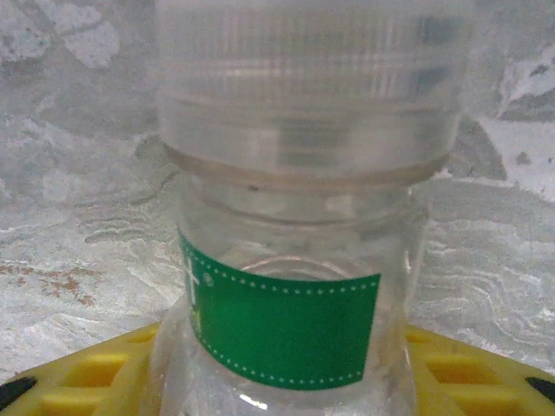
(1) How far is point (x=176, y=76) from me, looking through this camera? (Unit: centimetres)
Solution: 7.6 centimetres
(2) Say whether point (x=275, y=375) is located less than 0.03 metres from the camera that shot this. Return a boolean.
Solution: False
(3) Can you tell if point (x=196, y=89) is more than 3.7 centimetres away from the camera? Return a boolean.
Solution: True
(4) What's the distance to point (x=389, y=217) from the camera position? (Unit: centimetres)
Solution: 8.6 centimetres
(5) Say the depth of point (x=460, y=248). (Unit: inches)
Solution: 3.8 inches
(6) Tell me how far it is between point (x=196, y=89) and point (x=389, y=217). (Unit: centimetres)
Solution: 5.4 centimetres
